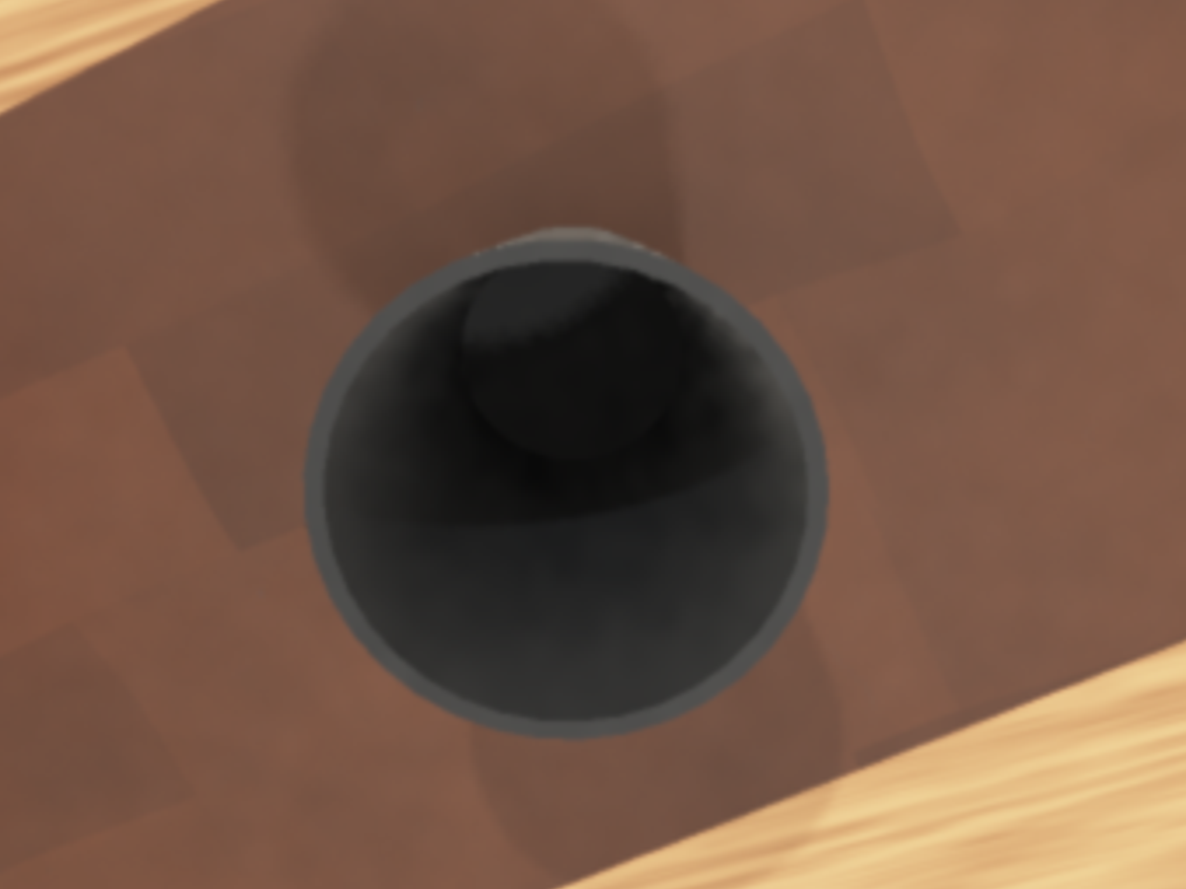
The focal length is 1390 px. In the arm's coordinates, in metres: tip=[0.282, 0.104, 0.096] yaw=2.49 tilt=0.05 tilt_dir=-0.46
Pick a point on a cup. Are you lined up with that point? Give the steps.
Cup: pixel (565, 488)
Spot straight below the gripper: (602, 354)
Offset right in the picture ≈ -0.007 m
Offset up in the picture ≈ -0.025 m
Picture right, in the arm's axes = (cos(yaw), sin(yaw)) = (cos(2.49), sin(2.49)) = (-0.795, 0.606)
Picture up, in the arm's axes = (-sin(yaw), cos(yaw)) = (-0.606, -0.795)
Move = offset right × picture right + offset up × picture up = -0.007 × (-0.795, 0.606) + (-0.025) × (-0.606, -0.795) = (0.021, 0.016) m
Target = tip + move = (0.282, 0.104) + (0.021, 0.016) = (0.303, 0.120) m
Length of the move = √(0.021² + 0.016²) = 0.026 m
Lined up (within 0.02 m)? 0.026 ≥ 0.02, so no
